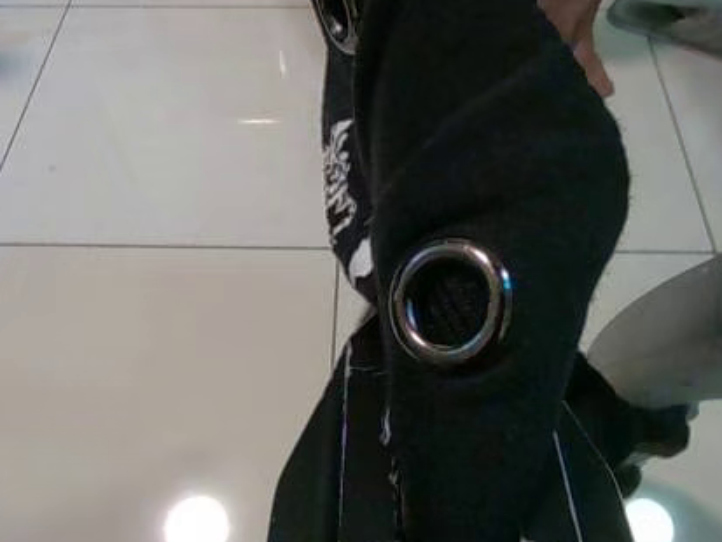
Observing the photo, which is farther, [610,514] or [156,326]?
[156,326]

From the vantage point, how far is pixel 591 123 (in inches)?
2.65

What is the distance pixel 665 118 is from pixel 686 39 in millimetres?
206

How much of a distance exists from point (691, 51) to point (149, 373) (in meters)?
1.051

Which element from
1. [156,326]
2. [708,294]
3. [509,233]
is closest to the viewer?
[509,233]

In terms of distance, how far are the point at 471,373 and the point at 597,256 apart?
1.7 cm

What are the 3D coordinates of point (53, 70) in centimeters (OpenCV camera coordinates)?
(-50.7, -32.9, 112.8)

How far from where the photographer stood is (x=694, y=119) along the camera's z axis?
1.125m

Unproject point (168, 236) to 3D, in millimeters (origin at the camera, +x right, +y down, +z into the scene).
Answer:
(-267, -48, 972)

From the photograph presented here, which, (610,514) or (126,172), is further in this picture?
(126,172)

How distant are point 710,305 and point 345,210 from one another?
0.367m

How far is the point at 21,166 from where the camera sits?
3.389ft

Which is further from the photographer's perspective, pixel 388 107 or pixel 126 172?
pixel 126 172

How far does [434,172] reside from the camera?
71 mm

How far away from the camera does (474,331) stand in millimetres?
66

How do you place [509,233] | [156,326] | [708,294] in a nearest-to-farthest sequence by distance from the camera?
[509,233] → [708,294] → [156,326]

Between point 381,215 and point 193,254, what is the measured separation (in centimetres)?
91.3

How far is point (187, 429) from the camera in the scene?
2.791ft

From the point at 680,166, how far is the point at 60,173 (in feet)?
3.086

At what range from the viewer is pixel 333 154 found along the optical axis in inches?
5.10

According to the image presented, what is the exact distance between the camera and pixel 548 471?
0.237 ft

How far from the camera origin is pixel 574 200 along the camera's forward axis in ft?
0.218

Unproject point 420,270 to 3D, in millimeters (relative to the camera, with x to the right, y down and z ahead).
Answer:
(6, 0, 68)
